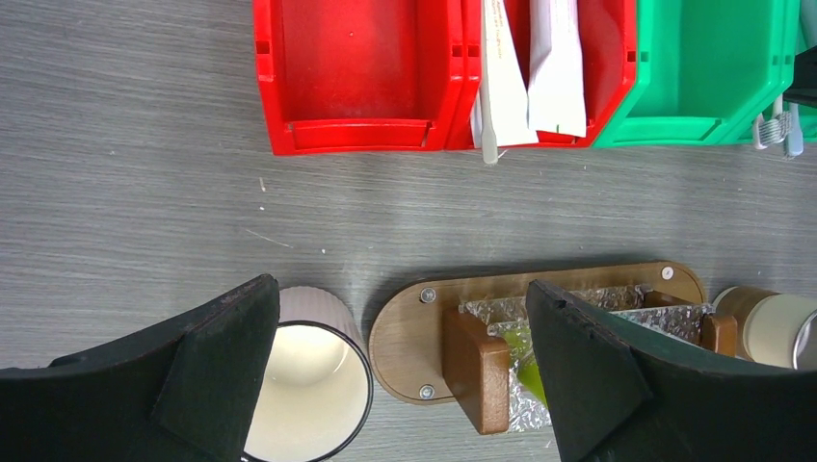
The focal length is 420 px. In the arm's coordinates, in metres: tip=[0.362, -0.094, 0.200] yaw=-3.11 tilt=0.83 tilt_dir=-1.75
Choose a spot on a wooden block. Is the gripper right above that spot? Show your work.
Wooden block: pixel (475, 351)
Going straight down, the gripper lands at: (352, 241)
Gap right in the picture ~ 0.067 m
Gap up in the picture ~ -0.062 m
Picture right, in the arm's axes = (cos(yaw), sin(yaw)) = (cos(-3.11), sin(-3.11)) = (-1.000, -0.032)
Picture up, in the arm's axes = (-sin(yaw), cos(yaw)) = (0.032, -1.000)
Move = gap right * picture right + gap up * picture up = 0.067 * (-1.000, -0.032) + (-0.062) * (0.032, -1.000) = (-0.069, 0.060) m
Target = tip + move = (0.362, -0.094) + (-0.069, 0.060) = (0.293, -0.034) m
Distance to move = sqrt((-0.069)**2 + 0.060**2) = 0.091 m
Lined up (within 0.02 m)? 0.091 >= 0.02, so no
